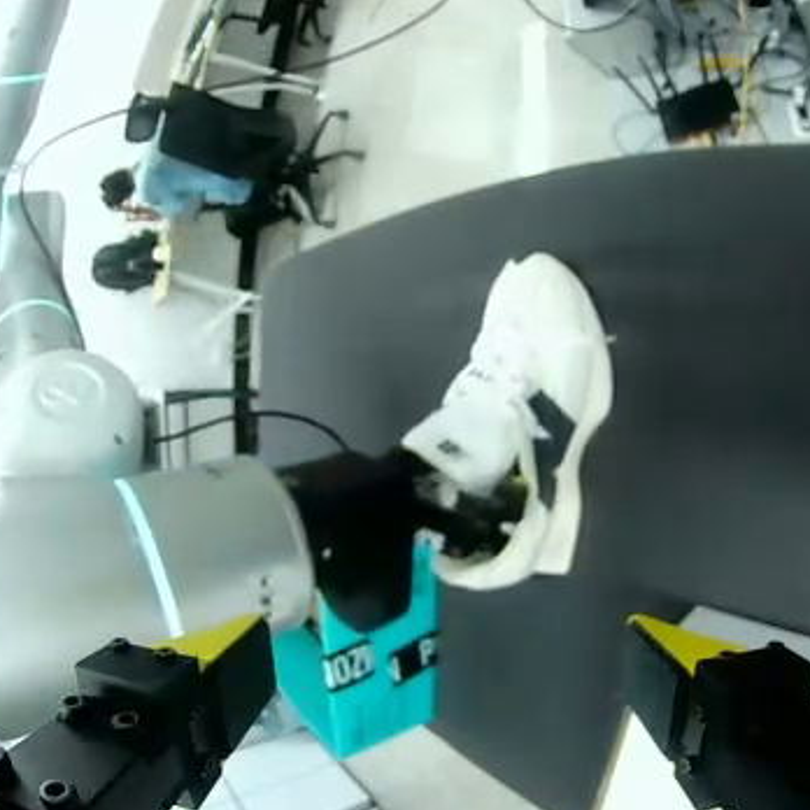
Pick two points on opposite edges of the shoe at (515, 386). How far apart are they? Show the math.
Physical size ≈ 28.4 cm
Opposite edges: (466, 587), (548, 257)
Size in pixels = sqrt((548 - 466)^2 + (587 - 257)^2) = 340 px
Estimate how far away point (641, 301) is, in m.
0.36
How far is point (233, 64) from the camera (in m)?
2.07
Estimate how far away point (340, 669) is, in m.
0.50
